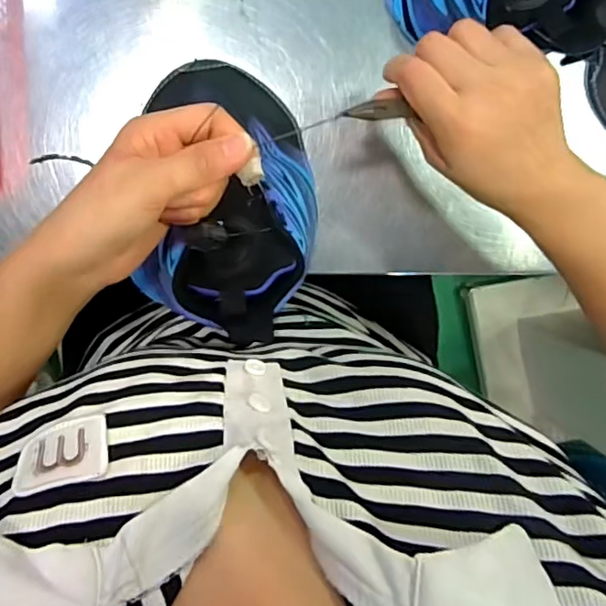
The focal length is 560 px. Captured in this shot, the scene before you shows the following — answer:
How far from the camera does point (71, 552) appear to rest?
8.71 inches

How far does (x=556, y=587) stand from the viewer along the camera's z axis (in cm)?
24.2

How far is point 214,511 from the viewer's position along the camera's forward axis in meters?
0.235

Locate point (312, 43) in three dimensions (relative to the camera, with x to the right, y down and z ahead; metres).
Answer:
(0.007, -0.215, 0.435)

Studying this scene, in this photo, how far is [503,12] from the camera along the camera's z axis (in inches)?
15.17

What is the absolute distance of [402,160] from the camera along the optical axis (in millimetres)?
459

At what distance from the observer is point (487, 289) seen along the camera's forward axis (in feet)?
4.001

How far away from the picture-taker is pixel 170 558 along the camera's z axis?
0.223m

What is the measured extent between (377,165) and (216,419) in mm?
271

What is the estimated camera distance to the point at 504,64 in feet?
1.006

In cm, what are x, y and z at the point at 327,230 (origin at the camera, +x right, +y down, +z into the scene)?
(1.8, -6.3, 46.4)

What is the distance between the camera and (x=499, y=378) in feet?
4.168

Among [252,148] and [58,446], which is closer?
[58,446]

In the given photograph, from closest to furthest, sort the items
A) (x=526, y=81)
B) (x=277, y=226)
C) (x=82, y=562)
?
1. (x=82, y=562)
2. (x=526, y=81)
3. (x=277, y=226)

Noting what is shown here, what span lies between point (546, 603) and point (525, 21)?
0.346m

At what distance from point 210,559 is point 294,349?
12.2 centimetres

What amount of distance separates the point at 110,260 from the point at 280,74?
23.3cm

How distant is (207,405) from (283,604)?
0.083 m

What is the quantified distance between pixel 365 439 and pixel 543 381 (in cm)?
107.3

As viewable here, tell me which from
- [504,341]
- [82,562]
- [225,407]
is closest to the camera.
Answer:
[82,562]

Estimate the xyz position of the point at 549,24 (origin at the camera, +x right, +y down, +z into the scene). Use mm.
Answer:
(170, -197, 386)

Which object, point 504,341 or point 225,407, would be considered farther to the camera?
point 504,341
